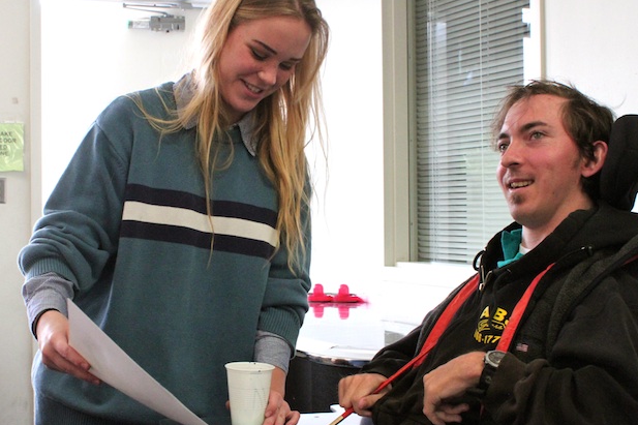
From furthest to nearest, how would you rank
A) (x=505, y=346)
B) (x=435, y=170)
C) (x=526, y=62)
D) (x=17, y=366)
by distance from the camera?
(x=17, y=366), (x=435, y=170), (x=526, y=62), (x=505, y=346)

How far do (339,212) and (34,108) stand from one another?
5.65ft

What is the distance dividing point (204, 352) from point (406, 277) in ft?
5.63

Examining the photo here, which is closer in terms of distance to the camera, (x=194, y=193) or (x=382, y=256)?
(x=194, y=193)

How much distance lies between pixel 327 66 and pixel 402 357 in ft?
7.30

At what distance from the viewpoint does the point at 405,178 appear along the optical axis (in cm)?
309

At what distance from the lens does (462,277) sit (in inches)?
103

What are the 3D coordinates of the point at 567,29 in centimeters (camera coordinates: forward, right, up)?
(210, 64, 47)

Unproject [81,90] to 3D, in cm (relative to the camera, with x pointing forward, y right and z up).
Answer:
(426, -126, 65)

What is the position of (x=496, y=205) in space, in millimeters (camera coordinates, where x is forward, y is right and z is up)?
(2604, 571, 23)

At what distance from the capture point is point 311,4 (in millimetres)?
1379

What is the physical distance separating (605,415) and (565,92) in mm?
684

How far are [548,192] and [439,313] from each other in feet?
1.05

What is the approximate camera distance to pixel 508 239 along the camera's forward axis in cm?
162

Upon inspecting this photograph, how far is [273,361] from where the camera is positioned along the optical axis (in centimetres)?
133

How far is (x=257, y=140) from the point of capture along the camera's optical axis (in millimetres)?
1409

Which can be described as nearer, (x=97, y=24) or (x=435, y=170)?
(x=435, y=170)

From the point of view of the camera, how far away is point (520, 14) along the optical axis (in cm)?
247

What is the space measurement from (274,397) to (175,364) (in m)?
0.17

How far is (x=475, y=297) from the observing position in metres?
1.55

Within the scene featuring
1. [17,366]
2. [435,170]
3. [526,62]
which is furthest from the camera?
[17,366]

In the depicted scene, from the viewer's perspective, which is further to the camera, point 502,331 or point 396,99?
point 396,99

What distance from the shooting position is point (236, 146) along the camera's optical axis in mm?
1375
